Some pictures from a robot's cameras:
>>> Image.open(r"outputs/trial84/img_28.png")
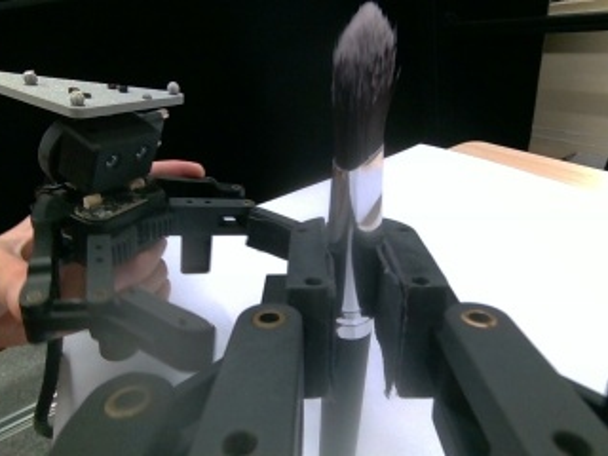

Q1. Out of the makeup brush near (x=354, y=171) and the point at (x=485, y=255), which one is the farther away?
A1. point at (x=485, y=255)

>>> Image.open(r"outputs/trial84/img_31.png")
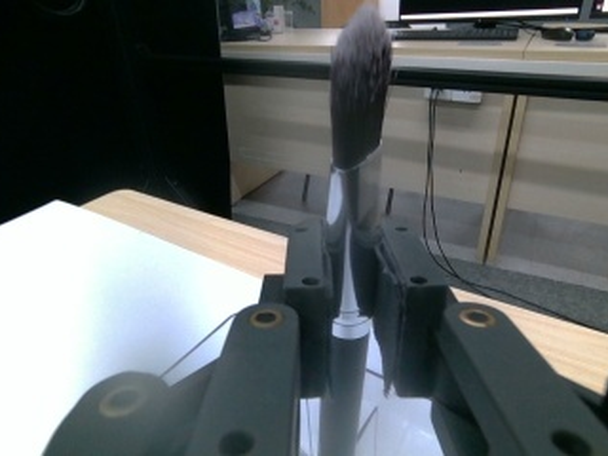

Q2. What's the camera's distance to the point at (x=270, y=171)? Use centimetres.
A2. 220

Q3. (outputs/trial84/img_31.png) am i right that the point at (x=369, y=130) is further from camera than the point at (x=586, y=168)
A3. nope

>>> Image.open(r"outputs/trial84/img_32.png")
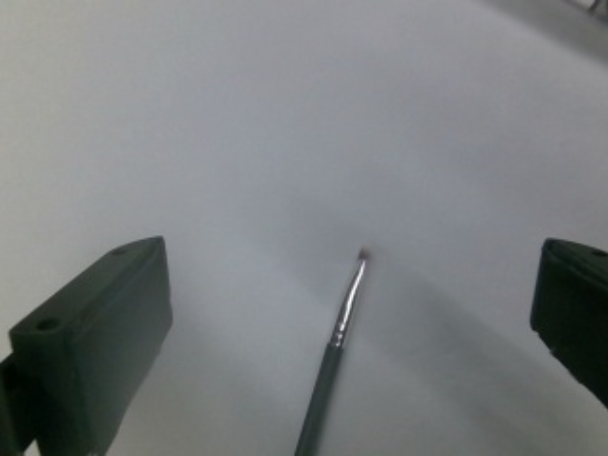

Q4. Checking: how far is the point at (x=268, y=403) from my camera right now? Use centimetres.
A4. 14

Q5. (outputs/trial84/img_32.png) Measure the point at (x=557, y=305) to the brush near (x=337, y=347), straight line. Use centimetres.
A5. 7

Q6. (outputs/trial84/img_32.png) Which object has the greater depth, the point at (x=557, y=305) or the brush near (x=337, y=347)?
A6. brush near (x=337, y=347)

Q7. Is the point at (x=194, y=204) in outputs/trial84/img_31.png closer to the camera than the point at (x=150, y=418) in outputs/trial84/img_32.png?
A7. nope

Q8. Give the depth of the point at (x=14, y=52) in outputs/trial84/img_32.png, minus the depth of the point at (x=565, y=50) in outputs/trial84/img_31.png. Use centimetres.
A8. -84

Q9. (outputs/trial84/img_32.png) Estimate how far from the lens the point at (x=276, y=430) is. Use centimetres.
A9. 14

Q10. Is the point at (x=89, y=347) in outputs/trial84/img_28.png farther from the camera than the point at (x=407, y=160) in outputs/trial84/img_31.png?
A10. nope

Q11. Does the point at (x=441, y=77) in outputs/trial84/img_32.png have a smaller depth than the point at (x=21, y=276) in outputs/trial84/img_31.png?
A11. yep

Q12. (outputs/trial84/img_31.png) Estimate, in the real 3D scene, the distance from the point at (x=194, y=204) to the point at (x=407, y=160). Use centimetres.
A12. 80

